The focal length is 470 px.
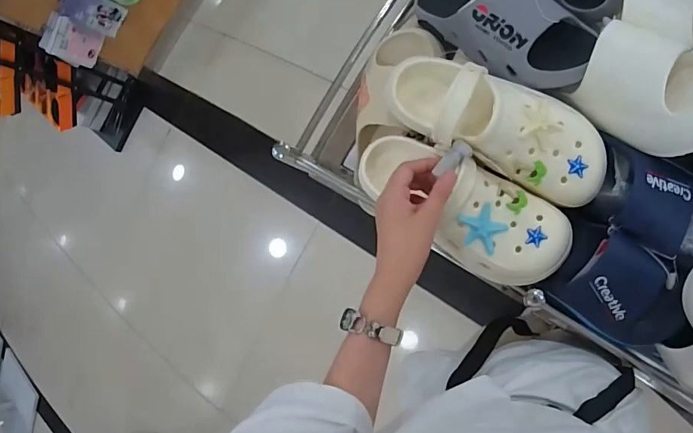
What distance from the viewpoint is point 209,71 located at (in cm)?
174.6

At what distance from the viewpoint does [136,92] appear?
1833mm

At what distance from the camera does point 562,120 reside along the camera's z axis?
0.429 meters

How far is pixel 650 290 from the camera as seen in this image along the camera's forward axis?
1.342 ft

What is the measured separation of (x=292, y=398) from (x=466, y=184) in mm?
256

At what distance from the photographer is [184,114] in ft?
5.840

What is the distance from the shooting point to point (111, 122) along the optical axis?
1.871 m

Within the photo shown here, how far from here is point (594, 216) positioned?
460mm

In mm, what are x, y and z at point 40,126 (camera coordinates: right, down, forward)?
(-1520, -497, 1919)

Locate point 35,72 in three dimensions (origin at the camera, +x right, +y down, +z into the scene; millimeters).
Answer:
(-1292, -637, 1543)

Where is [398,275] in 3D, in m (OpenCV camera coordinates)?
(0.046, 0.052, 0.408)

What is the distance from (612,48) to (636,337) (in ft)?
1.050

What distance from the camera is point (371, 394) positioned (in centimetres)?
38.5

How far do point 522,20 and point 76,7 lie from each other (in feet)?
4.799

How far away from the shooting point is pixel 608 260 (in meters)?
0.412

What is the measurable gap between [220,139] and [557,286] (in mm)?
1438
